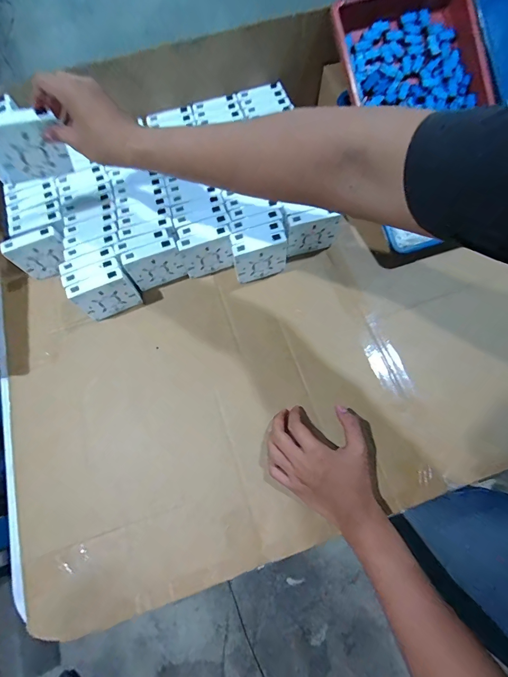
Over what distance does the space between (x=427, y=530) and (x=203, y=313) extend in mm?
461

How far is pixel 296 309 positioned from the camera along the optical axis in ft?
1.811

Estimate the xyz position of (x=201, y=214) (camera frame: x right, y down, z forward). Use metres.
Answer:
(-0.084, -0.199, 0.519)

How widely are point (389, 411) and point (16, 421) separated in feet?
1.888

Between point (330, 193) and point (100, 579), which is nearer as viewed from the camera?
point (330, 193)

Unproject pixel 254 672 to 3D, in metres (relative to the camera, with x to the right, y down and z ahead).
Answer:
(0.001, 0.986, 0.955)

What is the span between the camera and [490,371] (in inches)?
19.68

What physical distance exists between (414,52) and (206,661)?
1.571m

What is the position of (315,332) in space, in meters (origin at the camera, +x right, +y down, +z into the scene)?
(0.103, -0.009, 0.540)

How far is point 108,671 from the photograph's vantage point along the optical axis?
38.11 inches

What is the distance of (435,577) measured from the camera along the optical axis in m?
0.433

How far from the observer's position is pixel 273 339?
0.539 m

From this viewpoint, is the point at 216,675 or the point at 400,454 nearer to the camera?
the point at 400,454

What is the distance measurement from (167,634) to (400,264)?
124.0cm

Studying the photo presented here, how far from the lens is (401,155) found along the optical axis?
0.264 meters

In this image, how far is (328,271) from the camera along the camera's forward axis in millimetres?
568

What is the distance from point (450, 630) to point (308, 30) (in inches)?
32.91

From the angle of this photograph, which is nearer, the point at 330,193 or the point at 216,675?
the point at 330,193

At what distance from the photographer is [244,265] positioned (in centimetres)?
52.5

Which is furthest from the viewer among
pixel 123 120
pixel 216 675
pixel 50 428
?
pixel 216 675

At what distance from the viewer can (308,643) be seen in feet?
3.155

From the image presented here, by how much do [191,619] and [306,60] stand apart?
1.457 metres

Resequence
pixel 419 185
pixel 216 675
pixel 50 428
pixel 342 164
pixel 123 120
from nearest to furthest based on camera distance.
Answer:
pixel 419 185
pixel 342 164
pixel 123 120
pixel 50 428
pixel 216 675
